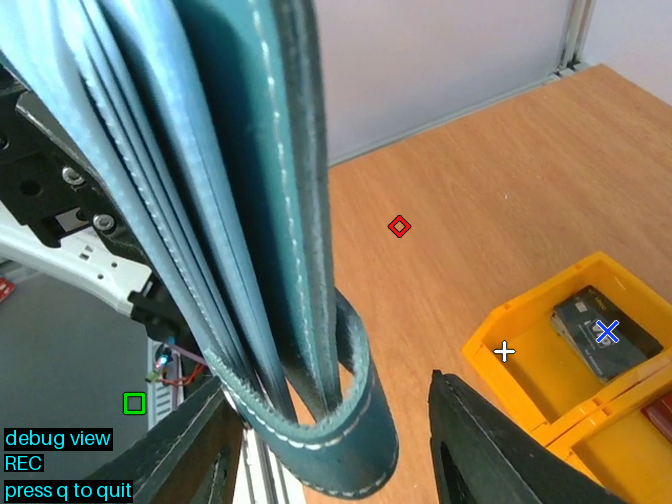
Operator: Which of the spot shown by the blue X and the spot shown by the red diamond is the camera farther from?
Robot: the spot shown by the red diamond
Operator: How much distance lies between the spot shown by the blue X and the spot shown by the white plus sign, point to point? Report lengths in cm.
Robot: 10.5 cm
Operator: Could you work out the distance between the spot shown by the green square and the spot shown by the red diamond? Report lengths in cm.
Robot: 43.8 cm
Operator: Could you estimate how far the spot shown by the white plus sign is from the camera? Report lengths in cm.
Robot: 47.2 cm
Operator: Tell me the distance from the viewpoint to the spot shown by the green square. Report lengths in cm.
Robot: 53.8 cm
